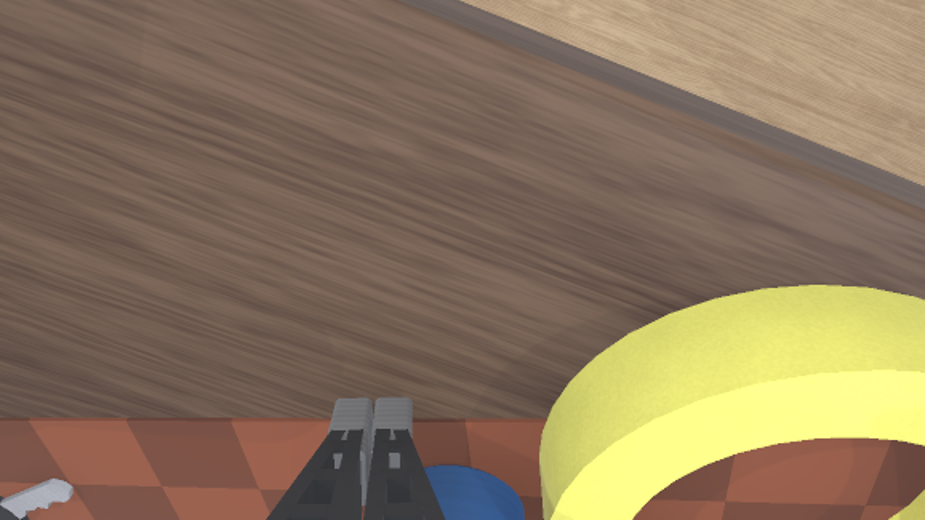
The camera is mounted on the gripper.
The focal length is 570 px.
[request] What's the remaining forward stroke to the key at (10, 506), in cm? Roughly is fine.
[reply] Ignoring sideways offset, the key at (10, 506) is ahead of the fingertips along the gripper's pointing direction by 4 centimeters.
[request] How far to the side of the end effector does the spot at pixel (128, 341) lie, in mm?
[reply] The sideways correction needed to align the end effector with the spot at pixel (128, 341) is 65 millimeters left.
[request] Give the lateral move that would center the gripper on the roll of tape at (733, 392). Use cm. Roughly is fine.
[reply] To line the gripper up with the roll of tape at (733, 392), it needs to move 7 centimeters right.
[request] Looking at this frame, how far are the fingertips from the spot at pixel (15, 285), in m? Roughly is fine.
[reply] The spot at pixel (15, 285) is located 0.10 meters from the end effector's fingertips.
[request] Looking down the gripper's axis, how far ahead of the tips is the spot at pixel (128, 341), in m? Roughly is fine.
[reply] To be level with the spot at pixel (128, 341), the gripper must still advance 0.01 meters.
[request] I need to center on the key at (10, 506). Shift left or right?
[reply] With the gripper as reference, the key at (10, 506) sits to the left.
